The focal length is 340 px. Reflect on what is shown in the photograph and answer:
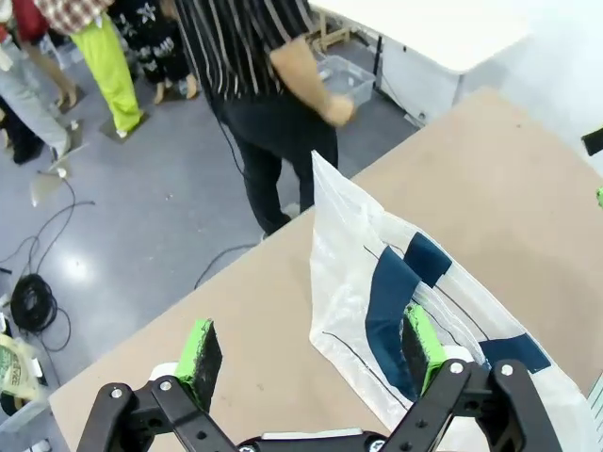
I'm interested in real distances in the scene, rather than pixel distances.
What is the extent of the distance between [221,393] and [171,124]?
1990 mm

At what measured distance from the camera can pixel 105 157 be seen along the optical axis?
1980mm

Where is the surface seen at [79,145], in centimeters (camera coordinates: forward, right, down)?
(209.3, -162.6, -62.5)

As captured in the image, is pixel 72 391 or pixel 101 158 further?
pixel 101 158

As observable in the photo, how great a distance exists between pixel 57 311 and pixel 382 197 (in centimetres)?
179.9

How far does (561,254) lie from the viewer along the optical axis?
0.502 m

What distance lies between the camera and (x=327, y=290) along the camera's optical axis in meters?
0.449

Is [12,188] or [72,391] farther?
[12,188]

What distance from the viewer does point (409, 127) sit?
1873mm

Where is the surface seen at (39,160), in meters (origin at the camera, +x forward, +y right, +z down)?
(2.098, -2.067, -0.552)

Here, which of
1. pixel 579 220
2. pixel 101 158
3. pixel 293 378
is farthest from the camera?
pixel 101 158

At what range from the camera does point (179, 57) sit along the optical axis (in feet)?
6.492

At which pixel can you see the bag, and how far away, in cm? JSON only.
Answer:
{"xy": [387, 306], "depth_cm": 29.5}

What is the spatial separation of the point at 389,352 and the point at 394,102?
1.938 meters

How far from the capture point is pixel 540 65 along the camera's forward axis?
942 mm

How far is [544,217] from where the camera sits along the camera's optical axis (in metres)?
0.542

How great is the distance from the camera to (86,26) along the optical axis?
53.67 inches

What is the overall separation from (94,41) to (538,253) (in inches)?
85.40
